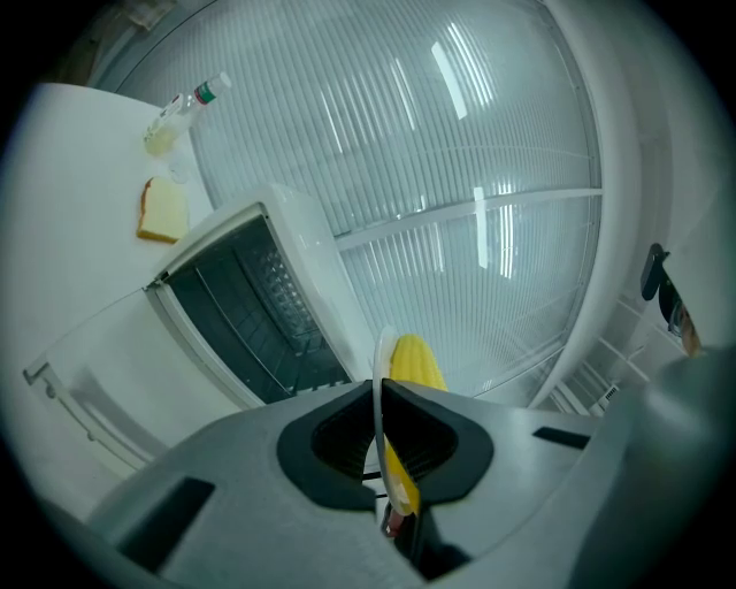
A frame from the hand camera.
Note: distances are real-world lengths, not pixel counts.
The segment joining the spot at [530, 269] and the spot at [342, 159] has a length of 762 millimetres.
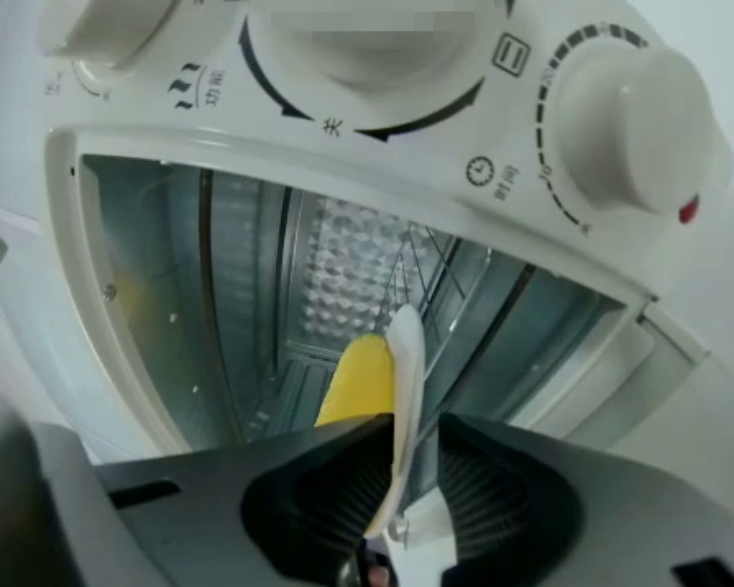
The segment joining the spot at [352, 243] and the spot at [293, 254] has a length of 81 millimetres.
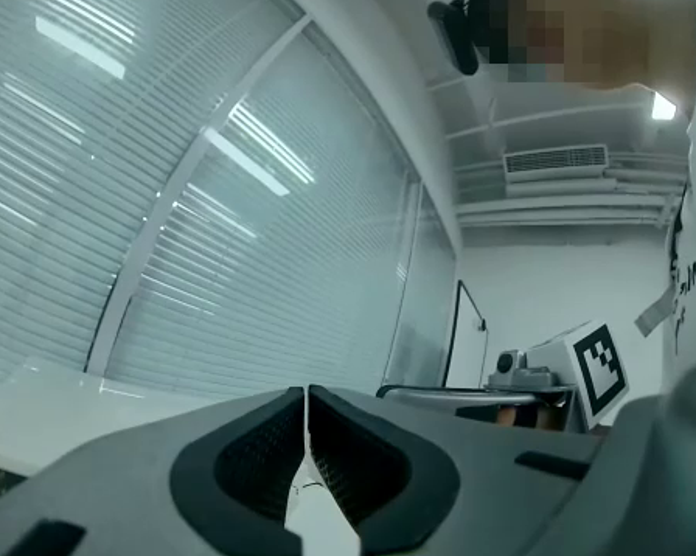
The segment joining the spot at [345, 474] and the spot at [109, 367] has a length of 464 millimetres.
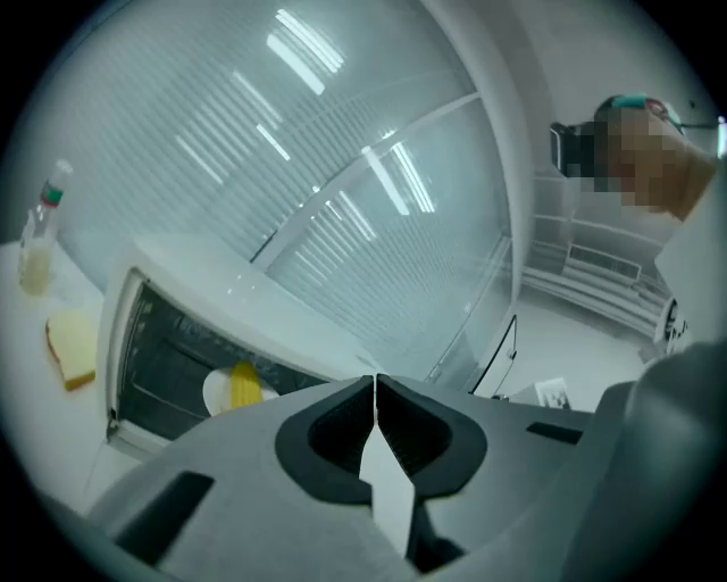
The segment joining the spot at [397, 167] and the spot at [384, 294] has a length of 412 millimetres.
